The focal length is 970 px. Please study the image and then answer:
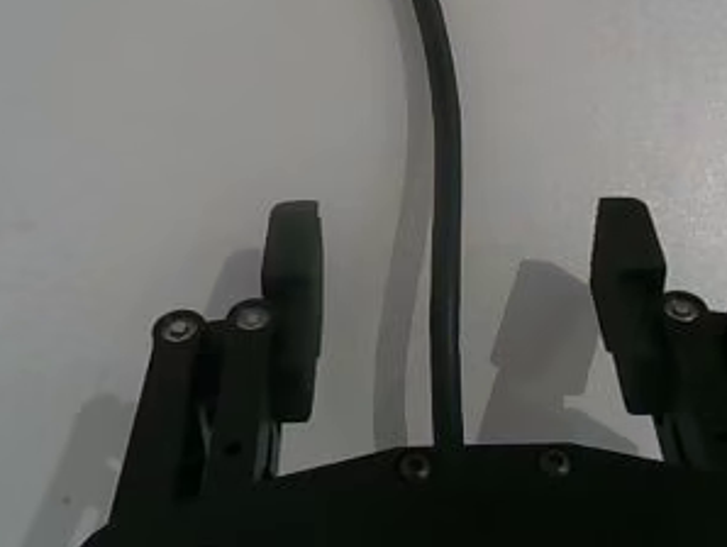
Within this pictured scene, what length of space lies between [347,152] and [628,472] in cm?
9.8

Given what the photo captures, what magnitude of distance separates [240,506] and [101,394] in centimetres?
7.9

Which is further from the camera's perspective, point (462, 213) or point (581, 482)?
point (462, 213)

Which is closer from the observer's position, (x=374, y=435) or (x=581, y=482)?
(x=581, y=482)

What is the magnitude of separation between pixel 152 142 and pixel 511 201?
2.91 inches

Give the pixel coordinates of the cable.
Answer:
[437, 81]

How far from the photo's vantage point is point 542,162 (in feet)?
0.614

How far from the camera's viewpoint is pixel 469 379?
18.4 centimetres

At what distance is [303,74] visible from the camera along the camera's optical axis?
0.199 metres

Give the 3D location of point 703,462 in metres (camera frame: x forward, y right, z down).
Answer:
(0.137, 0.048, 0.027)

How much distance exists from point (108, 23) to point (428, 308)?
8.9cm

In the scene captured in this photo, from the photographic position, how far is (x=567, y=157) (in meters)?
0.187

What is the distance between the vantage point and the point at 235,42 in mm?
201

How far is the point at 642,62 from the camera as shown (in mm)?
187

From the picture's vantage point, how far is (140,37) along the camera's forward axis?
203 millimetres

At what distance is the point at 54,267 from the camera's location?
0.196 m

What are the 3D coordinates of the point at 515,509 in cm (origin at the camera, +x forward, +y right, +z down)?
(11.6, 1.8, 2.7)
